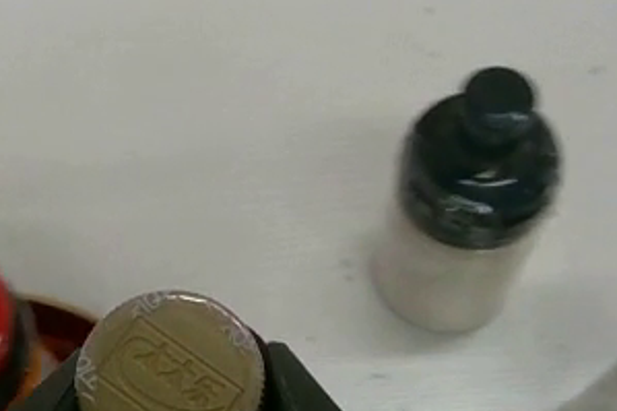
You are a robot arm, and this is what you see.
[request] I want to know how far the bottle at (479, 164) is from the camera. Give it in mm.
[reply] 282 mm
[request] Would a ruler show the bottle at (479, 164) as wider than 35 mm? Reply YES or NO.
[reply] YES
